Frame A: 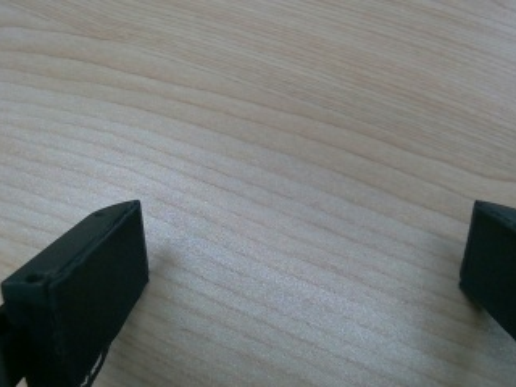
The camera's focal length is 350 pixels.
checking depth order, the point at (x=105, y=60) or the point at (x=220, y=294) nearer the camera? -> point at (x=220, y=294)
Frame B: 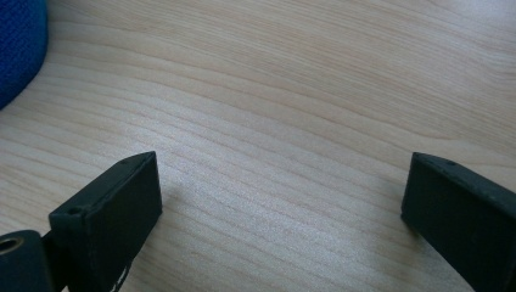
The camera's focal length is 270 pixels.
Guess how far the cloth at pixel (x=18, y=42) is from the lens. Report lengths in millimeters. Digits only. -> 120
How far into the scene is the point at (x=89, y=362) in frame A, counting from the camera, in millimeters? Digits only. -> 64
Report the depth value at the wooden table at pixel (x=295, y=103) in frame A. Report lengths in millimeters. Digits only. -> 127
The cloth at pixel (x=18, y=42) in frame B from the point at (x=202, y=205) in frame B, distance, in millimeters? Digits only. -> 114
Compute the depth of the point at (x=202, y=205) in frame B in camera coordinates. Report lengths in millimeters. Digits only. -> 99
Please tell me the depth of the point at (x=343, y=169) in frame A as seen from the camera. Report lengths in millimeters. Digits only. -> 114
